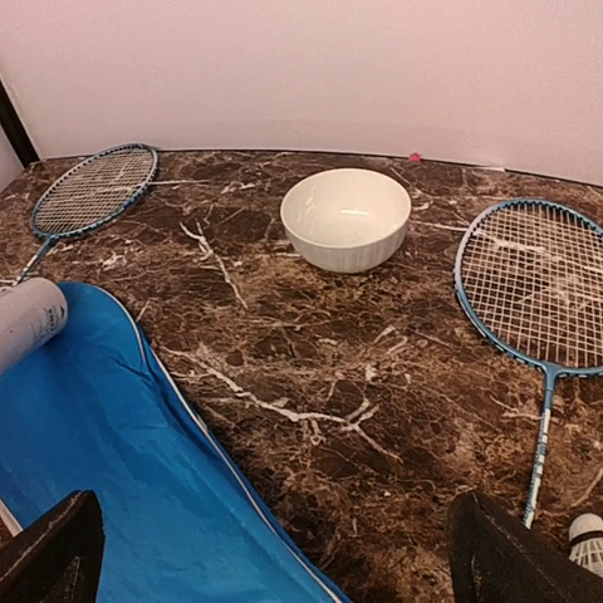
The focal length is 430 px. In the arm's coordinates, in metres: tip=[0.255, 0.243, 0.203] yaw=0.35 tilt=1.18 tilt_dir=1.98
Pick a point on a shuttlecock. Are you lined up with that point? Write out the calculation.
Shuttlecock: at (591, 552)
Going straight down, the gripper lands at: (315, 574)
Offset right in the picture ≈ 0.175 m
Offset up in the picture ≈ -0.017 m (as if seen from straight overhead; perspective puts the point's pixel above the landing spot)
Picture right, in the arm's axes = (cos(yaw), sin(yaw)) = (cos(0.35), sin(0.35)) = (0.939, 0.343)
Picture up, in the arm's axes = (-sin(yaw), cos(yaw)) = (-0.343, 0.939)
Move = offset right × picture right + offset up × picture up = 0.175 × (0.939, 0.343) + (-0.017) × (-0.343, 0.939) = (0.170, 0.044) m
New position = tip + move = (0.255, 0.243) + (0.170, 0.044) = (0.425, 0.287) m
Distance to move = √(0.170² + 0.044²) = 0.176 m
Lined up (within 0.02 m)? 0.176 ≥ 0.02, so no
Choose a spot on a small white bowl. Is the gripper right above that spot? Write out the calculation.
Small white bowl: at (344, 216)
Going straight down, the gripper lands at: (315, 574)
Offset right in the picture ≈ 0.048 m
Offset up in the picture ≈ 0.320 m
Picture right, in the arm's axes = (cos(yaw), sin(yaw)) = (cos(0.35), sin(0.35)) = (0.939, 0.343)
Picture up, in the arm's axes = (-sin(yaw), cos(yaw)) = (-0.343, 0.939)
Move = offset right × picture right + offset up × picture up = 0.048 × (0.939, 0.343) + 0.320 × (-0.343, 0.939) = (-0.065, 0.317) m
New position = tip + move = (0.255, 0.243) + (-0.065, 0.317) = (0.190, 0.560) m
Distance to move = √((-0.065)² + 0.317²) = 0.324 m
Lined up (within 0.02 m)? 0.324 ≥ 0.02, so no
